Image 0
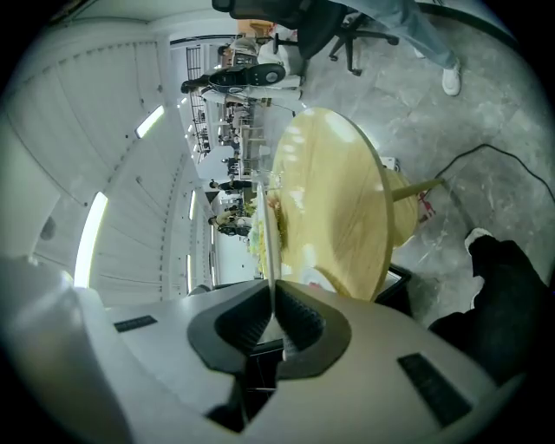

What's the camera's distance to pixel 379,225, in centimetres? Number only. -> 11.7
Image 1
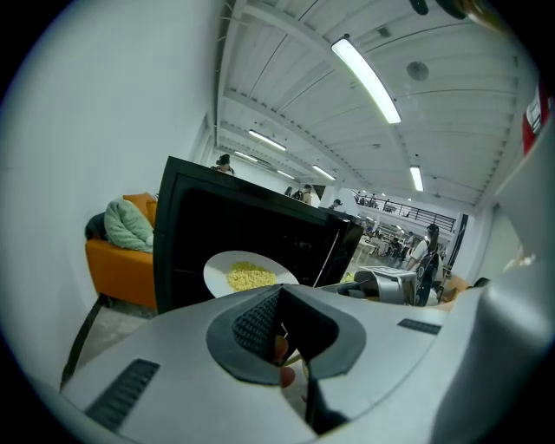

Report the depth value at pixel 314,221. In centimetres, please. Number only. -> 28.2
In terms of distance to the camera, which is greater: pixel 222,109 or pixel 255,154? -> pixel 255,154
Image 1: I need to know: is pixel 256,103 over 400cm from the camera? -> no
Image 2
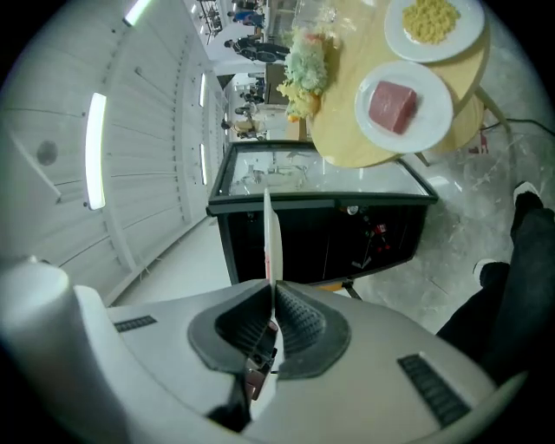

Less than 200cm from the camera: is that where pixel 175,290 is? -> yes
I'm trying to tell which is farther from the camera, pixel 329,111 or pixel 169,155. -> pixel 169,155
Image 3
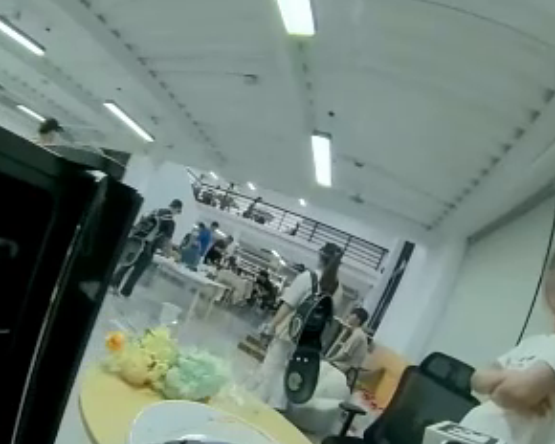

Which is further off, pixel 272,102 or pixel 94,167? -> pixel 272,102
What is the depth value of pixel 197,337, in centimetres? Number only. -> 328.4
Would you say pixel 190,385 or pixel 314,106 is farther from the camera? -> pixel 314,106
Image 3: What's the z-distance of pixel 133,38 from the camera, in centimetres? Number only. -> 276.2
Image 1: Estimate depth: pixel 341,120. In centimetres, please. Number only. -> 198.3
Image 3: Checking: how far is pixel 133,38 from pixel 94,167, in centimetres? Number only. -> 343.7
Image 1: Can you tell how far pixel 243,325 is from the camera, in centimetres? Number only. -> 6.1
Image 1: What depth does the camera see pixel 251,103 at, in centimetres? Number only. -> 220.4
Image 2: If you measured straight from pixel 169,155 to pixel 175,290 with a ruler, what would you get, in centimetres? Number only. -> 269.9
